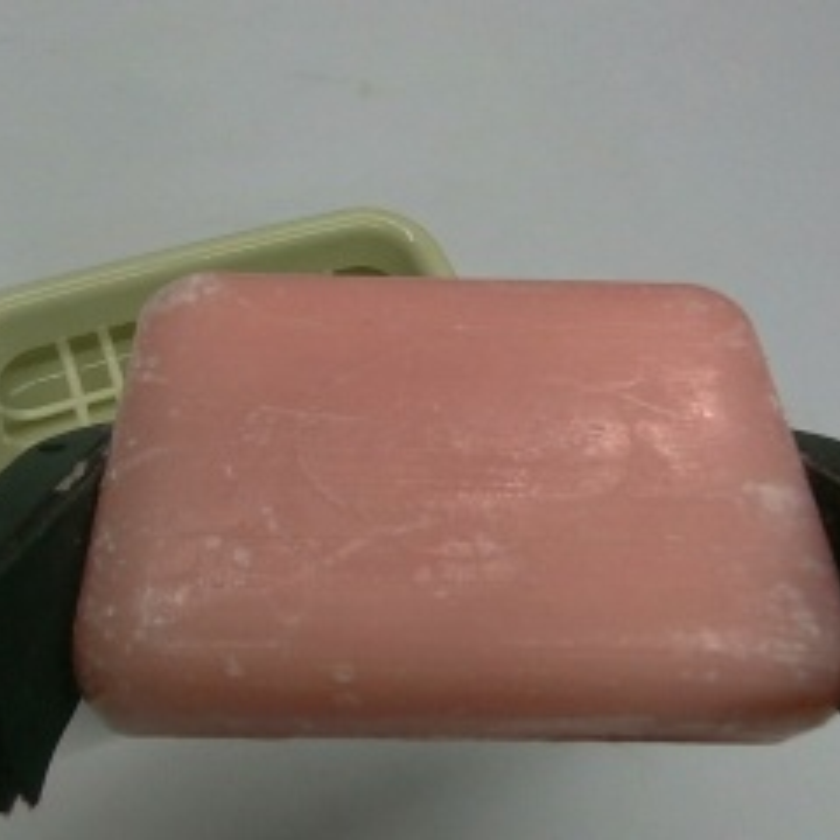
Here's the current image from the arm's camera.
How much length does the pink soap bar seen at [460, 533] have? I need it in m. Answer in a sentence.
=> Judging from the image, the pink soap bar seen at [460, 533] is about 0.071m long.
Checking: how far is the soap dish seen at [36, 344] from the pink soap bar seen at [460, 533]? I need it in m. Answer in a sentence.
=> The estimated distance from the pink soap bar seen at [460, 533] to the soap dish seen at [36, 344] is 0.140m.
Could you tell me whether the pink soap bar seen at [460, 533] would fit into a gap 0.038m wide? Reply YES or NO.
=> NO
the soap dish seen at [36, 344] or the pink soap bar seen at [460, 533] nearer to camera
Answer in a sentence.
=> Between the soap dish seen at [36, 344] and the pink soap bar seen at [460, 533], the one closer to the camera is the pink soap bar.
